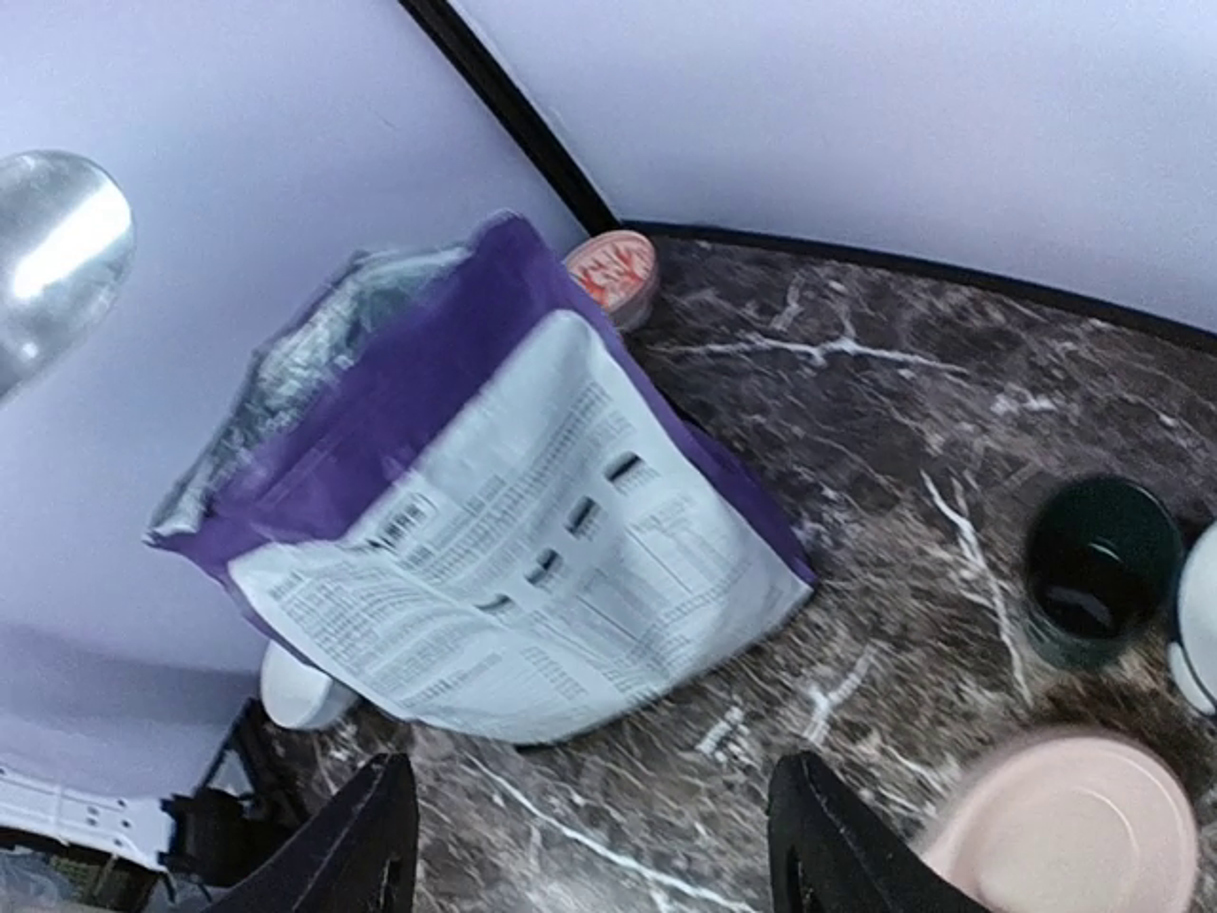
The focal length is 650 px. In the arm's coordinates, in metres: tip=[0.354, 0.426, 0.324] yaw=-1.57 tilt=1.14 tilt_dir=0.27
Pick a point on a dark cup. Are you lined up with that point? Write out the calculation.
Dark cup: at (1105, 543)
Where the gripper would land if lowered straight down: (865, 821)
Error right in the image ≈ 0.171 m
Error up in the image ≈ 0.116 m
Image right, in the arm's axes = (cos(yaw), sin(yaw)) = (cos(-1.57), sin(-1.57)) = (0.001, -1.000)
Image up, in the arm's axes = (-sin(yaw), cos(yaw)) = (1.000, 0.001)
Move = error right × image right + error up × image up = 0.171 × (0.001, -1.000) + 0.116 × (1.000, 0.001) = (0.116, -0.171) m
New position = tip + move = (0.354, 0.426) + (0.116, -0.171) = (0.470, 0.255) m
Distance to move = √(0.116² + (-0.171)²) = 0.207 m
Lined up (within 0.02 m)? 0.207 ≥ 0.02, so no
